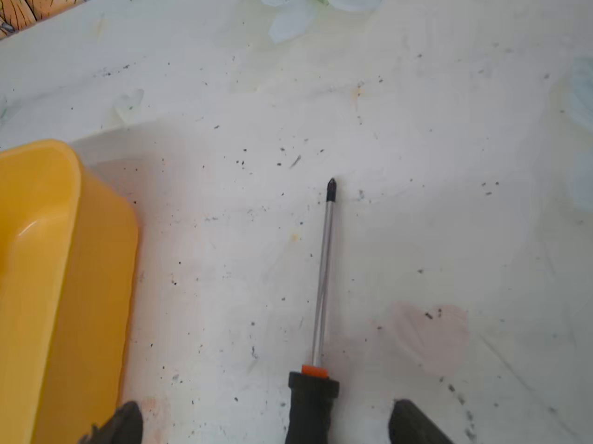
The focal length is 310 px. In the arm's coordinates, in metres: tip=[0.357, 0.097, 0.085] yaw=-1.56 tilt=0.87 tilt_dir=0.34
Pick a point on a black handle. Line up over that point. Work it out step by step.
Black handle: pixel (312, 427)
Going straight down, the gripper lands at: (317, 388)
Gap right in the image ≈ -0.003 m
Gap up in the image ≈ -0.015 m
Image right, in the arm's axes = (cos(yaw), sin(yaw)) = (cos(-1.56), sin(-1.56)) = (0.011, -1.000)
Image up, in the arm's axes = (-sin(yaw), cos(yaw)) = (1.000, 0.011)
Move = gap right · image right + gap up · image up = -0.003 · (0.011, -1.000) + (-0.015) · (1.000, 0.011) = (-0.015, 0.003) m
Target = tip + move = (0.357, 0.097) + (-0.015, 0.003) = (0.342, 0.100) m
Distance to move = √((-0.015)² + 0.003²) = 0.015 m
Lined up to begin with (within 0.02 m)? 0.015 < 0.02, so yes
